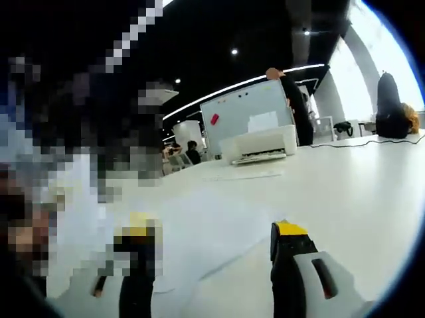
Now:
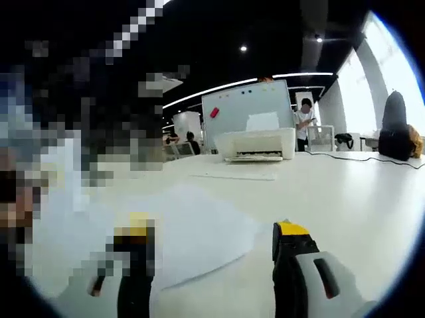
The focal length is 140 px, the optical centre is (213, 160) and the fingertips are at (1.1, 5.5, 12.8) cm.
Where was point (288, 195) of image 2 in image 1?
[294, 187]
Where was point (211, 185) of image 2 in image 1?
[221, 188]
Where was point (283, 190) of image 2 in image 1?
[289, 183]
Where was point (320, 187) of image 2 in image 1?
[323, 176]
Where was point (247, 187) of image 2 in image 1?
[255, 185]
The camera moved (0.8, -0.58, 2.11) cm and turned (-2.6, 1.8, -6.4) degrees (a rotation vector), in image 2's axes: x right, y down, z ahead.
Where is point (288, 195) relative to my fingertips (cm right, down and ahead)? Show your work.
Same point in image 1: (294, 187)
Lens distortion: too large to triangulate
Depth by eye ≈ 24.5 cm
Right of the camera ≈ 15.1 cm
Down from the camera ≈ 6.9 cm
From the fingertips = (right, down, depth) − fingertips = (15.1, 6.9, 24.5) − (1.1, 5.5, 12.8) = (14.0, 1.4, 11.7) cm
Between the fingers? no
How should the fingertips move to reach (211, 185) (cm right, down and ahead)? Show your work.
Same point in image 1: (221, 188)
Lens distortion: small
Without the rotation = (221, 188) rotated by (2.6, -1.8, 6.4) degrees = (214, 182)
Parallax in x = 214 − 211 = 3 px, too small to triangulate
Depth by eye ≈ 36.7 cm
Right of the camera = (x − centre x) × depth / focal length = (211 − 213) × 36.7 / 140 = -0.5 cm
Down from the camera = (y − centre y) × depth / focal length = (185 − 160) × 36.7 / 140 = 6.6 cm
From the fingertips = (right, down, depth) − fingertips = (-0.5, 6.6, 36.7) − (1.1, 5.5, 12.8) = (-1.6, 1.1, 23.9) cm
Between the fingers? no
